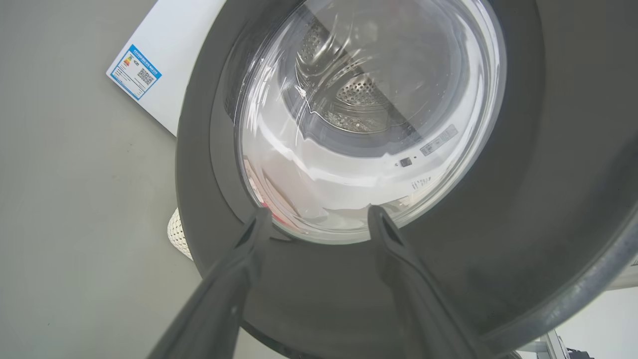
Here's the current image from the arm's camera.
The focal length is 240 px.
1. How far is pixel (172, 27) from me, looking through this camera in millimetres? Just the number.
362
2. Depth estimate for pixel (182, 266), please. I need it in millimetres. Just the number.
551
3. Of pixel (164, 193) and pixel (163, 319), which has the smaller depth?
pixel (163, 319)
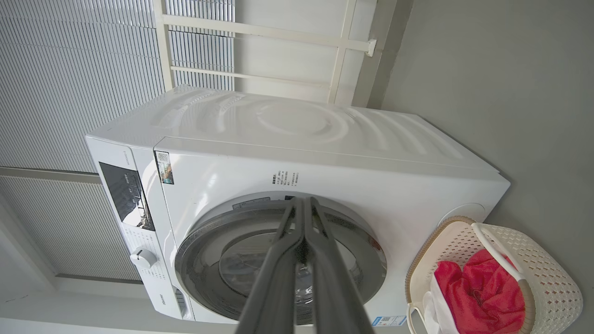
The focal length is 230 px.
4. How far is pixel (434, 75) from me, looking through this camera in millimetres? Just the number.
721
5. Depth estimate for pixel (438, 158), please. I need it in millimetres. Just the number.
511
6. Of pixel (52, 146) and pixel (254, 57), which has the smaller depth?
pixel (254, 57)
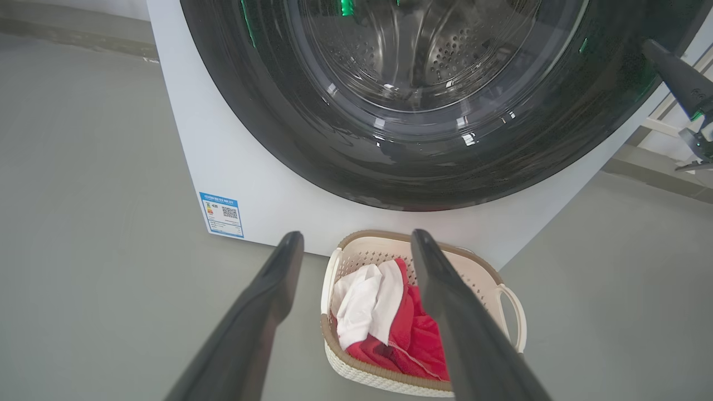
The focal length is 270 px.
7. How far is pixel (426, 122) from me, looking through this camera in millimetres? Just the number.
372
8. Depth estimate for pixel (571, 120), please. I need it in millimetres. Just the number.
317
9. Of pixel (116, 150) and pixel (571, 230), which has the smaller depth?
pixel (116, 150)
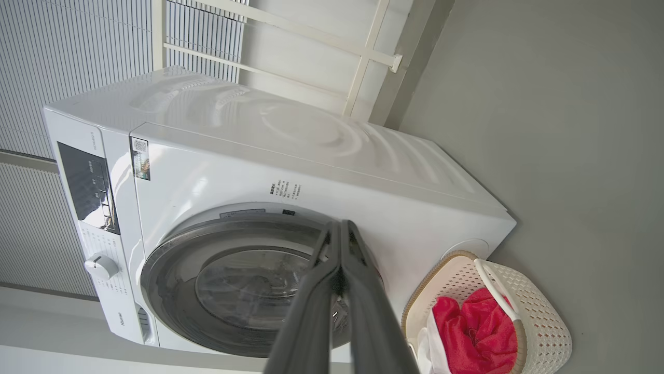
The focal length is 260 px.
10. How far is pixel (557, 359) from me, looking through this camera in millimetres? Just the number.
351
11. Depth estimate for pixel (589, 304), please. I need it in millimetres. Just the number.
374
12. Of pixel (242, 95) and pixel (197, 112), which has the smaller depth?
pixel (197, 112)
